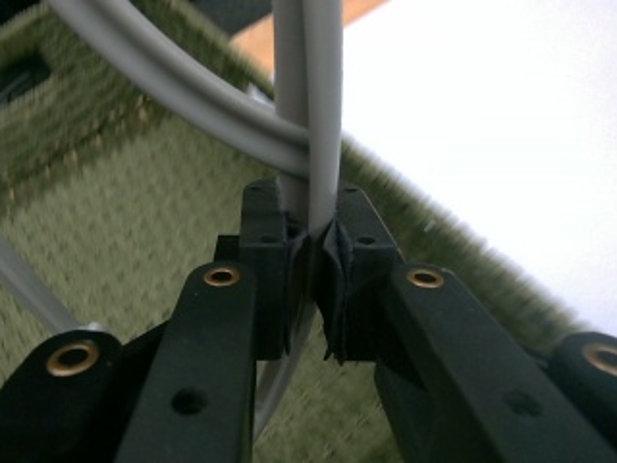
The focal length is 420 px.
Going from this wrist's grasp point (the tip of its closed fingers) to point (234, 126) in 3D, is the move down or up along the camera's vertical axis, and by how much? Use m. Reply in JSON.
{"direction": "up", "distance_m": 0.023}

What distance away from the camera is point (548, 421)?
5.3 cm

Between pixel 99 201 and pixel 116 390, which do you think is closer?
pixel 116 390

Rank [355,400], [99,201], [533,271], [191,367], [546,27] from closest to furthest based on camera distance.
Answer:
1. [191,367]
2. [355,400]
3. [533,271]
4. [99,201]
5. [546,27]

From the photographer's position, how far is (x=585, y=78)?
347mm

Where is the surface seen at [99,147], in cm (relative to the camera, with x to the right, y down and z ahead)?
(-18.3, -7.4, 35.1)

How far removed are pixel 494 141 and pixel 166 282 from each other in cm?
26.0

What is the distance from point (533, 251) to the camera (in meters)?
0.276

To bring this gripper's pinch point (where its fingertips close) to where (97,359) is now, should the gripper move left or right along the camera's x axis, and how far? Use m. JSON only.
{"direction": "left", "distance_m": 0.031}

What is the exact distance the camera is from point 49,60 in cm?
29.7

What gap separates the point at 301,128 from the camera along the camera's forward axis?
0.087 metres

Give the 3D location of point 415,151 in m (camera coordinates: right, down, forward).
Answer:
(0.080, -0.060, 0.324)

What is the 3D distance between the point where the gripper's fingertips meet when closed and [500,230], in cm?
21.4

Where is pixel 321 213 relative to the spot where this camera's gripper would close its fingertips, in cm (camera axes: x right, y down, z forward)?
(0.3, -0.6, -1.9)

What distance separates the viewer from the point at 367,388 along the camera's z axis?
240 mm

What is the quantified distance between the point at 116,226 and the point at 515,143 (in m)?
0.304

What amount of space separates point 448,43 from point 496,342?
1.244 feet

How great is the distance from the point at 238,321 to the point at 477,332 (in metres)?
0.037

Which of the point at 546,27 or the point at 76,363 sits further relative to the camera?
the point at 546,27

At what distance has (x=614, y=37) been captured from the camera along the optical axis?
0.368m

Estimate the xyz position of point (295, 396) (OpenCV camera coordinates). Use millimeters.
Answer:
(-8, 95, 240)

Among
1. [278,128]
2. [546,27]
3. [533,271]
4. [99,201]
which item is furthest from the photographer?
[546,27]

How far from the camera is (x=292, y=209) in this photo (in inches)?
3.81

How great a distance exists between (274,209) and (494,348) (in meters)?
0.053

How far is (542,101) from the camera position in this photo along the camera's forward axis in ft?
1.112

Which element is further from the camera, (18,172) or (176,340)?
(18,172)

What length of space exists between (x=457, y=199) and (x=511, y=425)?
10.41 inches
